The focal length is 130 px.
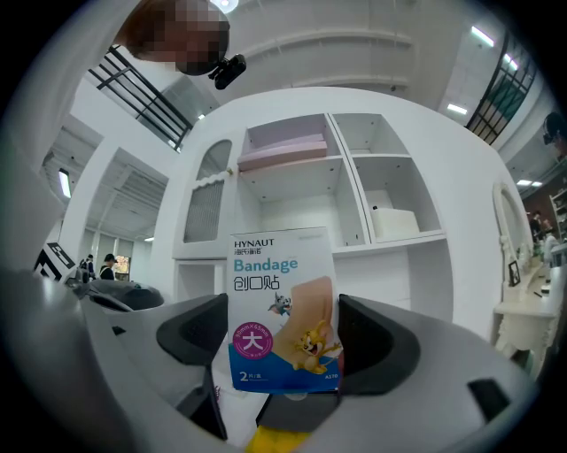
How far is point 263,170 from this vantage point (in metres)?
0.471

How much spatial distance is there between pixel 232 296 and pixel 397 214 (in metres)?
0.497

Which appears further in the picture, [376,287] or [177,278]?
[376,287]

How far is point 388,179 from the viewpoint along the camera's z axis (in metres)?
0.492

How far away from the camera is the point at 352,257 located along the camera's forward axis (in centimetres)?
55.0

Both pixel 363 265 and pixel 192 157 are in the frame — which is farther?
pixel 192 157

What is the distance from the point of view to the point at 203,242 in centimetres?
41.6

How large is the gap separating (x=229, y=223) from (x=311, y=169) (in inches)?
13.88

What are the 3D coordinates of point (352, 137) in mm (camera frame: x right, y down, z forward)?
(371, -501, 603)

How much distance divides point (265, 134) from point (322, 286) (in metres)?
0.755

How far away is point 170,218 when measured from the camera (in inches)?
40.22

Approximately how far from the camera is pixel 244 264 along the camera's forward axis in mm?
86

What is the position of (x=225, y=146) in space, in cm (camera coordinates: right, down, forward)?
(-28.3, -39.4, 54.9)

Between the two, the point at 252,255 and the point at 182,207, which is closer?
the point at 252,255

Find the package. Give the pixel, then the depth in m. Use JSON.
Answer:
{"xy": [283, 310], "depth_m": 0.075}

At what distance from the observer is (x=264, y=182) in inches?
21.21

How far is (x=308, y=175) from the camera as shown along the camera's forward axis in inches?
19.89

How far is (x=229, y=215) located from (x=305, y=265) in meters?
0.397
